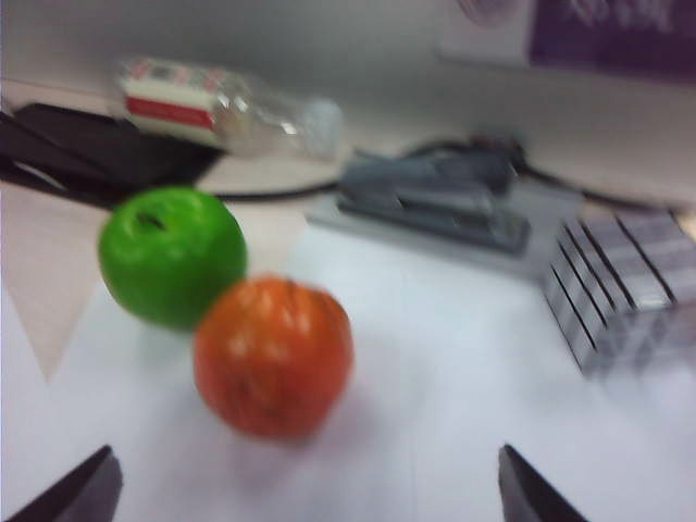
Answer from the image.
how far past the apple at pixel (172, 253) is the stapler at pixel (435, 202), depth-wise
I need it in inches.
3.0 inches.
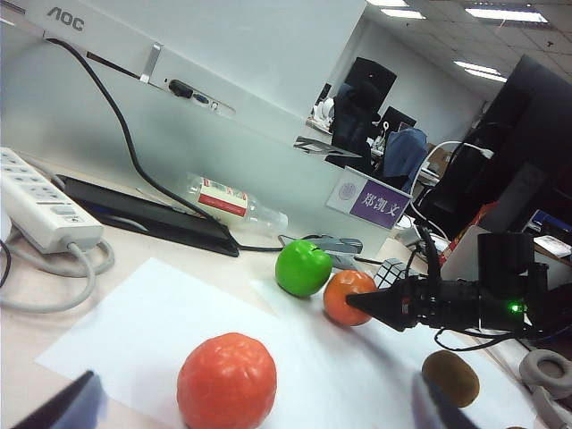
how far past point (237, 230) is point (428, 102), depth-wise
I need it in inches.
236.7 inches.
